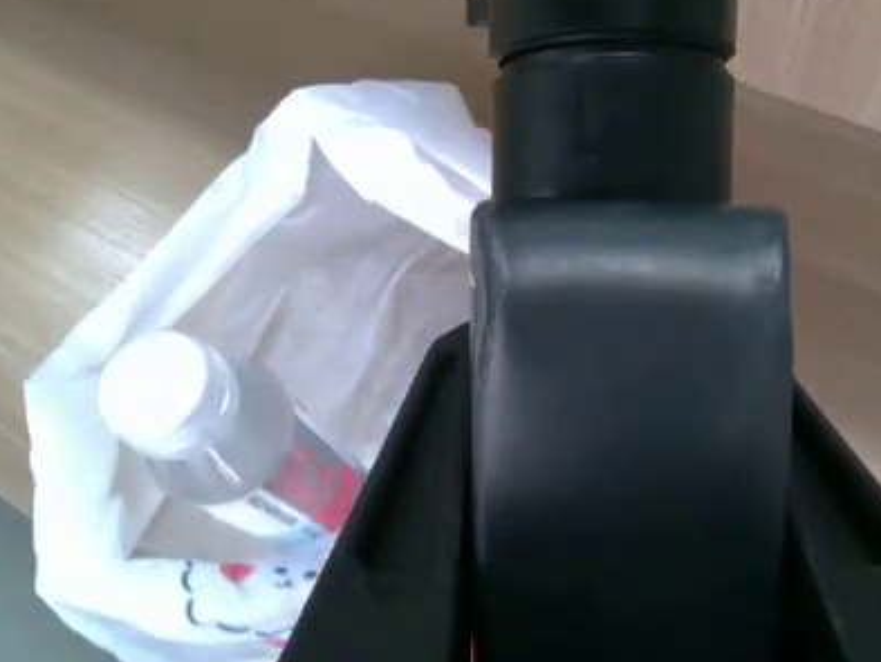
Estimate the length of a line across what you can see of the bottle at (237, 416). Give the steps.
Real size ≈ 5.4 cm
Edges: (197, 504), (260, 367)
Size in the image = √((260 - 197)² + (504 - 367)²) = 151 px
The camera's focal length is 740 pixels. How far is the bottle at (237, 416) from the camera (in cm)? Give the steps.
Depth = focal length · real size / size in the image = 740 · 5.4 / 151 = 26.5 cm
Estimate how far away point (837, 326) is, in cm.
44.6
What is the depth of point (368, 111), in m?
0.397
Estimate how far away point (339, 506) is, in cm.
32.9
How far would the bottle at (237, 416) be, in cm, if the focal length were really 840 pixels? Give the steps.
Depth = focal length · real size / size in the image = 840 · 5.4 / 151 = 30.0 cm
